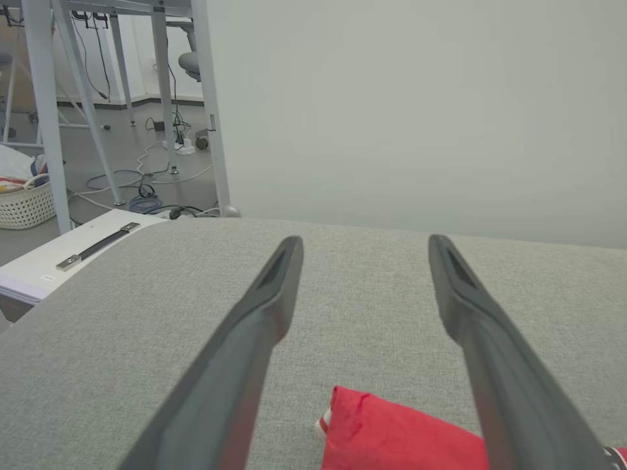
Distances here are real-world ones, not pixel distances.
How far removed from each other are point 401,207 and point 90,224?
31.04 inches

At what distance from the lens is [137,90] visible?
104.44 inches

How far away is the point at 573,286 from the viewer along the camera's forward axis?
34.7 cm

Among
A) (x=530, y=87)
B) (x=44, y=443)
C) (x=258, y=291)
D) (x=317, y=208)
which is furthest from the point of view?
(x=317, y=208)

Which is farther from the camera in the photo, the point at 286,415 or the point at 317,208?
the point at 317,208

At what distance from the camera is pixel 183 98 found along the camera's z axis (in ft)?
8.67

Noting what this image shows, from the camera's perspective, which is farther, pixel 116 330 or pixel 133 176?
pixel 133 176

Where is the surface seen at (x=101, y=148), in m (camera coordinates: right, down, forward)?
(-0.778, -0.321, 1.243)

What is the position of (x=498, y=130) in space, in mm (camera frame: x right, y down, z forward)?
(356, -203, 567)

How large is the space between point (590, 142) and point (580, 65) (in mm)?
149

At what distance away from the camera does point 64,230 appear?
1063 millimetres

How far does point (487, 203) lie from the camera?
0.65 metres

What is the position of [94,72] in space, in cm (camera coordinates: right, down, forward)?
(-161.6, -120.8, 245.5)

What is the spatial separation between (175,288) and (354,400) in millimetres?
249

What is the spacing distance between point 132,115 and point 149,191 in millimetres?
1396

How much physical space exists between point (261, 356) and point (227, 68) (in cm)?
66.6

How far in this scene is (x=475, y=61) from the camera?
516 mm

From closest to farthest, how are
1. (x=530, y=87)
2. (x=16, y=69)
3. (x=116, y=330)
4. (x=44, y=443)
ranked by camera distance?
(x=44, y=443), (x=116, y=330), (x=530, y=87), (x=16, y=69)

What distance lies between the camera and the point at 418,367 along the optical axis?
26.5 cm

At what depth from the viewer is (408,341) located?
28.7 cm

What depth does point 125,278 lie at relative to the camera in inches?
15.36

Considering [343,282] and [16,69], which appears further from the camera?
[16,69]

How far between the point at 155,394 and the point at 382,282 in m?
0.23
